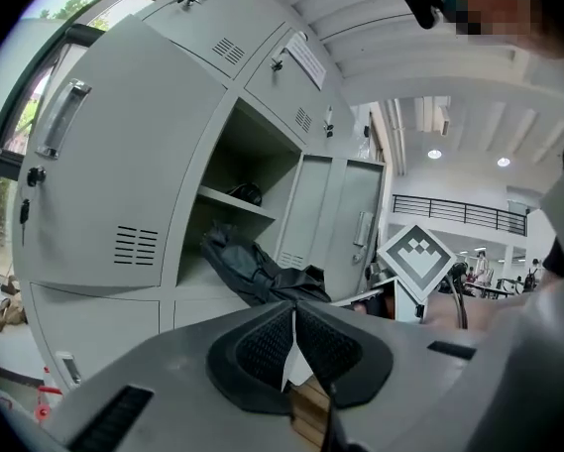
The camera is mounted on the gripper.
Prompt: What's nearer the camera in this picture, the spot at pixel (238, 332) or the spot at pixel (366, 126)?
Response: spot at pixel (238, 332)

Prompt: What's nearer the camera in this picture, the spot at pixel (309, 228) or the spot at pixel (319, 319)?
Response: spot at pixel (319, 319)

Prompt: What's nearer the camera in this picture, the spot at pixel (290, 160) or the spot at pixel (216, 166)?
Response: spot at pixel (290, 160)

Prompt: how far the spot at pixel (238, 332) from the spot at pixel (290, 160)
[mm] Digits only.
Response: 516

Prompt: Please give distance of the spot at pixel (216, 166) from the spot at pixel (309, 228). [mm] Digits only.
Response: 513

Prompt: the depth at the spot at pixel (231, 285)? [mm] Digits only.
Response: 213

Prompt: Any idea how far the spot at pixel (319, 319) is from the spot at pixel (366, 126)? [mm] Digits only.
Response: 2999

